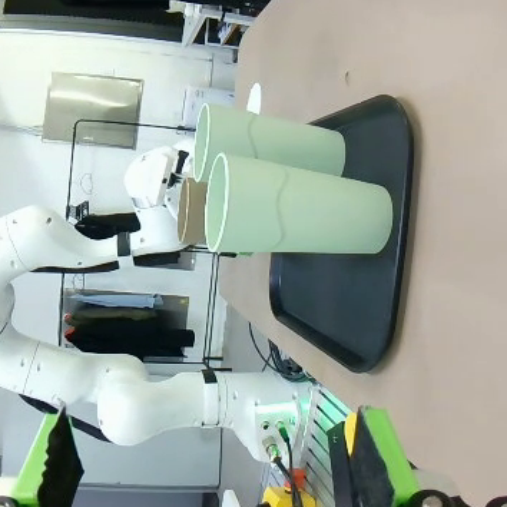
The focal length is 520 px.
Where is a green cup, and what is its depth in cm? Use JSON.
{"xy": [265, 206], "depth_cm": 41.6}
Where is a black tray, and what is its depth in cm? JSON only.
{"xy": [335, 300], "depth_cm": 55.9}
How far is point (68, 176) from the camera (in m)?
4.194
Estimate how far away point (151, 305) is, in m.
4.099
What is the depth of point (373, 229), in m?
0.450
